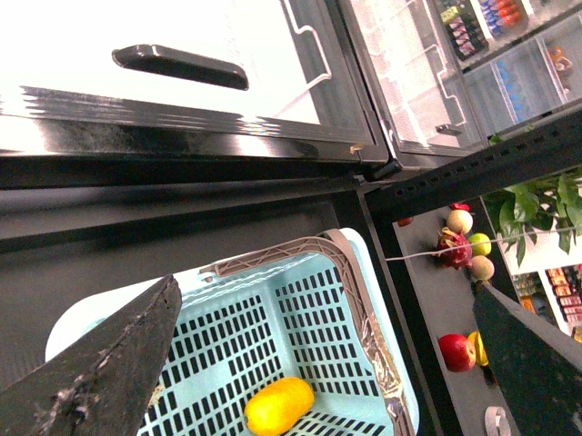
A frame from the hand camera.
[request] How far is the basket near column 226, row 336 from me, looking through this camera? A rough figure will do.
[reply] ~54 centimeters.
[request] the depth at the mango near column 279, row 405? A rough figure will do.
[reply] ~52 centimeters.
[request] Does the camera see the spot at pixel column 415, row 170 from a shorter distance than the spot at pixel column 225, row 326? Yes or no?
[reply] No.
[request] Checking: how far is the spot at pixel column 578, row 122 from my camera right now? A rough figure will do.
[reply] ~53 centimeters.
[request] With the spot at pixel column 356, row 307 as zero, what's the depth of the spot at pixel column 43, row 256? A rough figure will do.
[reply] ~12 centimeters.
